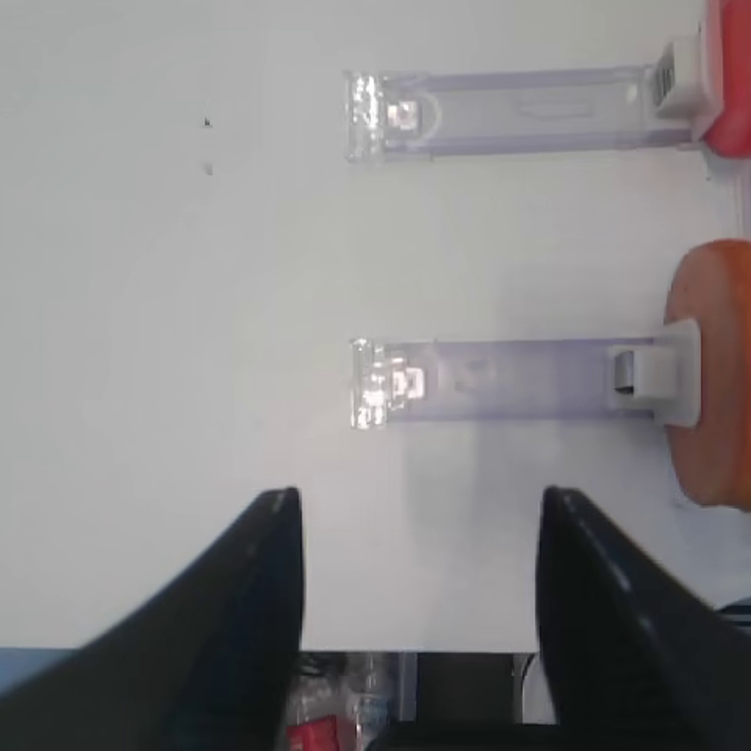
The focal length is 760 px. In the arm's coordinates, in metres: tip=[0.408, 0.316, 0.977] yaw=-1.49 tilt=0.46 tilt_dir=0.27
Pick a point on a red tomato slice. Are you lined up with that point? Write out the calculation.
Red tomato slice: at (748, 71)
Going straight down, the gripper lands at: (456, 445)
Gap right in the image: about 0.102 m
Gap up in the image: about 0.130 m
Image right, in the arm's axes = (cos(yaw), sin(yaw)) = (cos(-1.49), sin(-1.49)) = (0.081, -0.997)
Image up, in the arm's axes = (-sin(yaw), cos(yaw)) = (0.997, 0.081)
Move = gap right * image right + gap up * image up = 0.102 * (0.081, -0.997) + 0.130 * (0.997, 0.081) = (0.138, -0.091) m
Goal = tip + move = (0.408, 0.316) + (0.138, -0.091) = (0.546, 0.225) m
Length of the move = sqrt(0.138^2 + (-0.091)^2) = 0.165 m
Lined up (within 0.02 m)? 0.165 >= 0.02, so no
